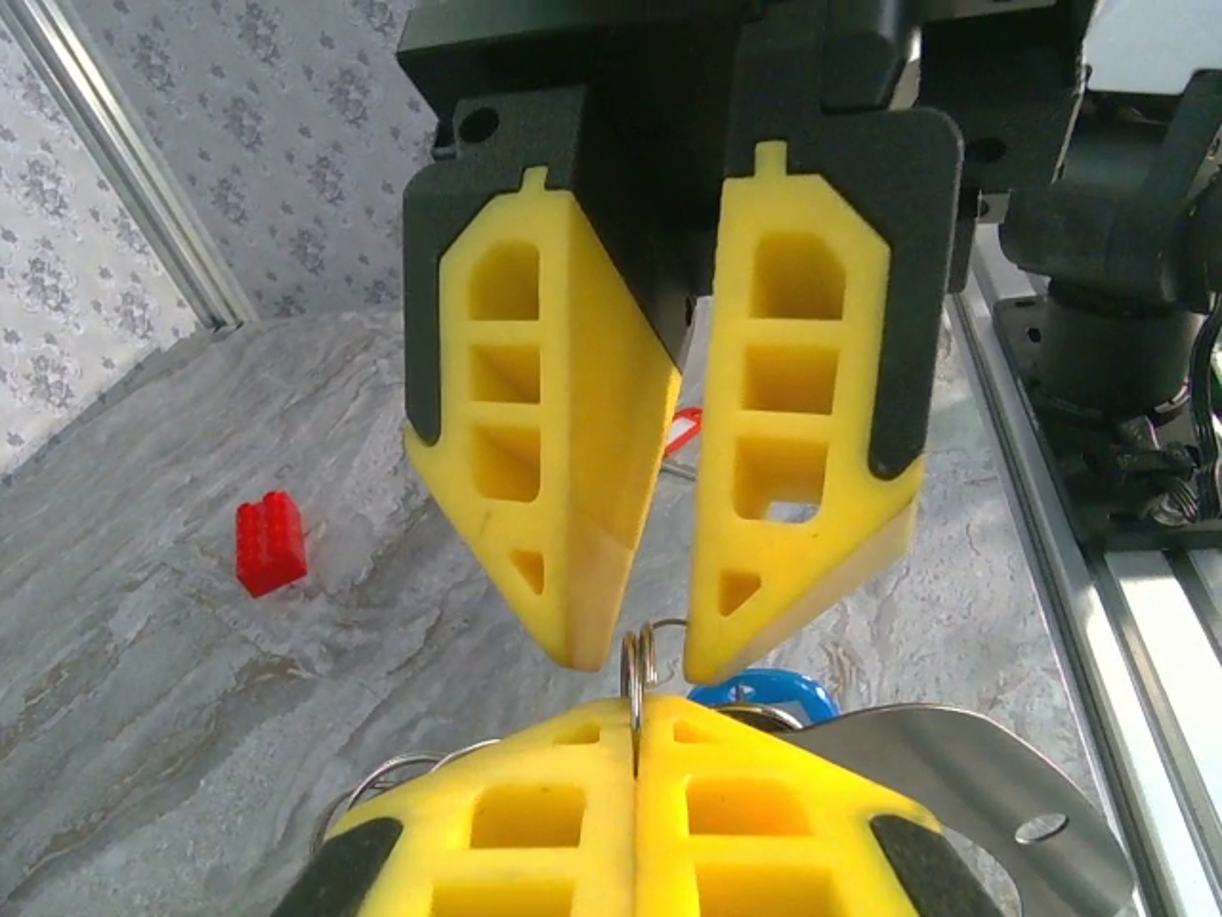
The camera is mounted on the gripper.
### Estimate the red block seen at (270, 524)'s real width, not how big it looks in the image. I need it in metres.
Around 0.036 m across.

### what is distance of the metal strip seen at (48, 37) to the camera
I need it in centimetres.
About 65.0 cm from the camera.

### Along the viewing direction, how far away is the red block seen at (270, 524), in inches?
Estimated at 16.8 in.

